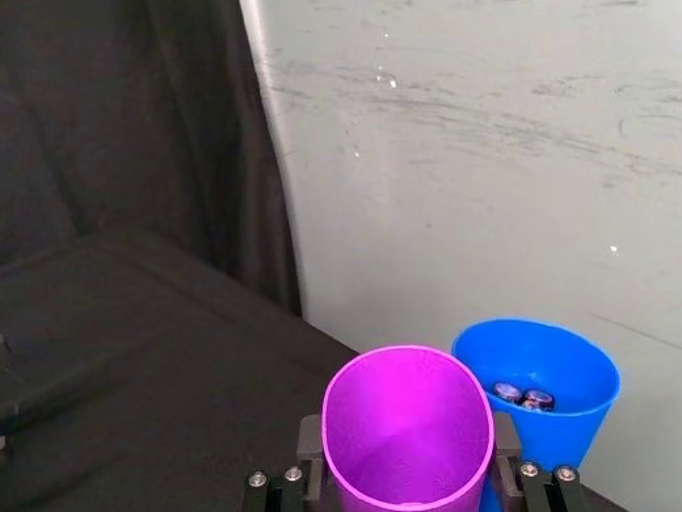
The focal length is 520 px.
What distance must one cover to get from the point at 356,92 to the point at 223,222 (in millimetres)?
342

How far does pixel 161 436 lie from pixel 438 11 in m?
0.532

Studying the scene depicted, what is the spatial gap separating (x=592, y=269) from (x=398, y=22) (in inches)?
15.08

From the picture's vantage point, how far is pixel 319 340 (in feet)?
1.690

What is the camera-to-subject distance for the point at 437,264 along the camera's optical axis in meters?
0.764

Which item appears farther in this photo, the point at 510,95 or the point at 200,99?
the point at 200,99

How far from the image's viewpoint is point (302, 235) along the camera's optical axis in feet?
3.373

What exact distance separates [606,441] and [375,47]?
603mm

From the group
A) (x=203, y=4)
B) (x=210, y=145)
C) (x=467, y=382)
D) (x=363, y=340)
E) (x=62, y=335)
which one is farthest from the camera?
(x=363, y=340)

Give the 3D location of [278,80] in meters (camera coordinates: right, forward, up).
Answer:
(-0.105, 0.892, 0.298)

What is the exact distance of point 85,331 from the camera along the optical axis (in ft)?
1.859

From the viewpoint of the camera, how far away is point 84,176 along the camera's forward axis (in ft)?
2.508

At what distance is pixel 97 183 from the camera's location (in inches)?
30.65

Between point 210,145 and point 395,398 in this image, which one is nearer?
point 395,398

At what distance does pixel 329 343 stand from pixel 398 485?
32.4 centimetres

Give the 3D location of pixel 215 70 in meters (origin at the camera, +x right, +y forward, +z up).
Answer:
(-0.199, 0.839, 0.296)

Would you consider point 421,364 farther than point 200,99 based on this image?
No

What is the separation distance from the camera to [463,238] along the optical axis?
70.2 centimetres

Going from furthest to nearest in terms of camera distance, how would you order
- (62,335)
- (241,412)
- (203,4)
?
1. (203,4)
2. (62,335)
3. (241,412)

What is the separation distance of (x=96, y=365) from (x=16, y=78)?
40.7cm

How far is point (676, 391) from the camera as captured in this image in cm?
54.5

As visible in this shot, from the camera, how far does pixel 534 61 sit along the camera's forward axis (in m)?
0.531

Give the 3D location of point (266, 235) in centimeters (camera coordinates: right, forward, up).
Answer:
(-13.9, 99.1, 3.8)
